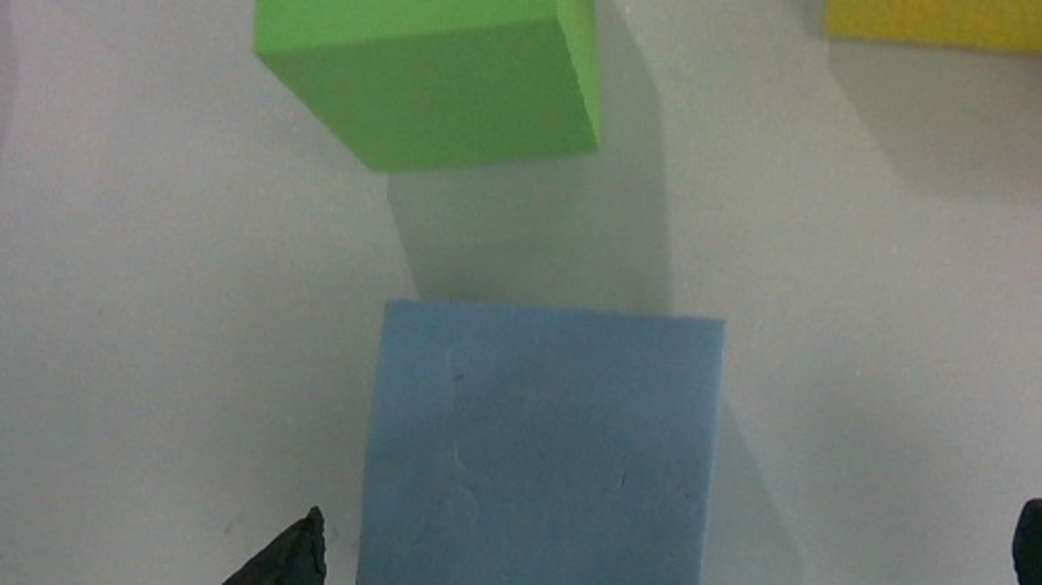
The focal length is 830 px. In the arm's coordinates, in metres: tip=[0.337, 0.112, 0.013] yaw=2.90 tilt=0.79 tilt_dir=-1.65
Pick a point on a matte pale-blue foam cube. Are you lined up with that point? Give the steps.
Matte pale-blue foam cube: pixel (535, 490)
Going straight down, the gripper lands at: (648, 535)
Gap right in the image ≈ -0.017 m
Gap up in the image ≈ 0.007 m
Image right, in the arm's axes = (cos(yaw), sin(yaw)) = (cos(2.90), sin(2.90)) = (-0.971, 0.239)
Image up, in the arm's axes = (-sin(yaw), cos(yaw)) = (-0.239, -0.971)
Move = gap right * image right + gap up * image up = -0.017 * (-0.971, 0.239) + 0.007 * (-0.239, -0.971) = (0.015, -0.011) m
Target = tip + move = (0.337, 0.112) + (0.015, -0.011) = (0.352, 0.101) m
Length of the move = sqrt(0.015^2 + (-0.011)^2) = 0.019 m
Lined up (within 0.02 m)? 0.019 < 0.02, so yes
